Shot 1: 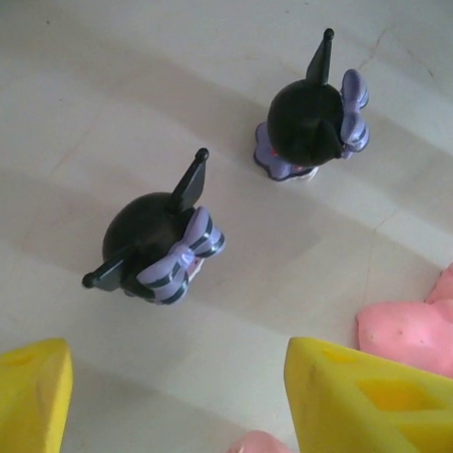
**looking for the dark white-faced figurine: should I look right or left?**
left

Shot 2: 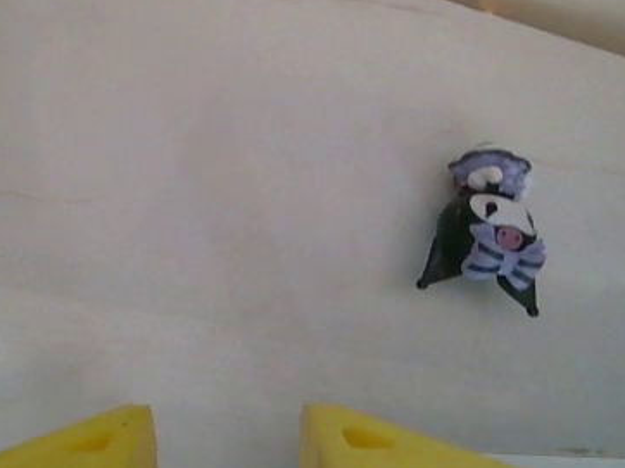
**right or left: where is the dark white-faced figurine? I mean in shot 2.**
right

